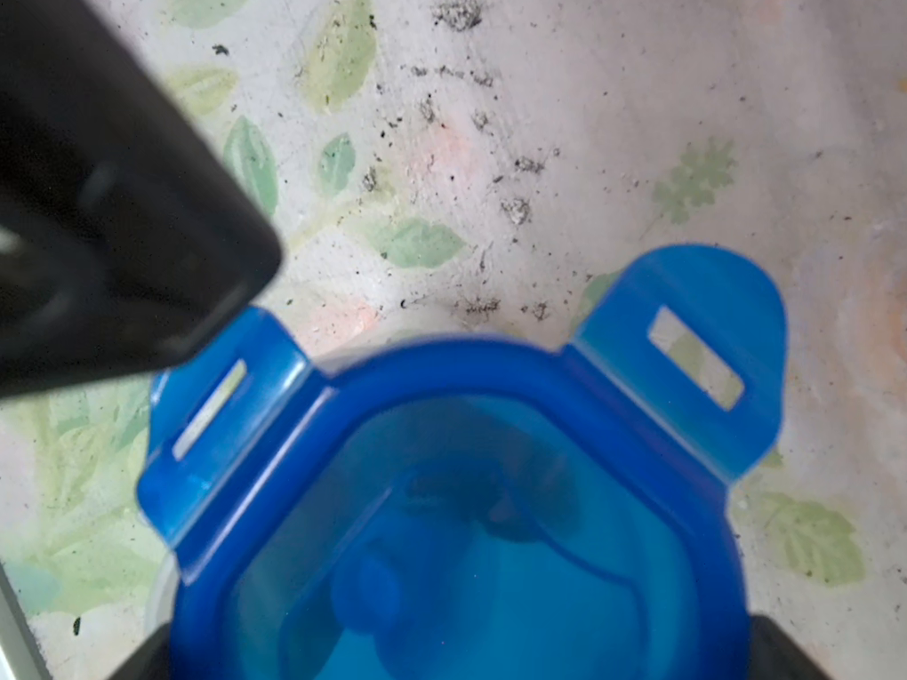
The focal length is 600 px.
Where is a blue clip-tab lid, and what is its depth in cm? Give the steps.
Position in the image: (452, 577)
Opposite edges: (156, 529), (731, 529)
Span in pixels = 731 - 156 = 575 px
Physical span ≈ 8.1 cm
Distance from the camera = focal length · physical span / span in pixels = 600 · 8.1 / 575 = 8.5 cm
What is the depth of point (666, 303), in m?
0.085
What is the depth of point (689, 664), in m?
0.087
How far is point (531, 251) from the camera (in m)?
0.229
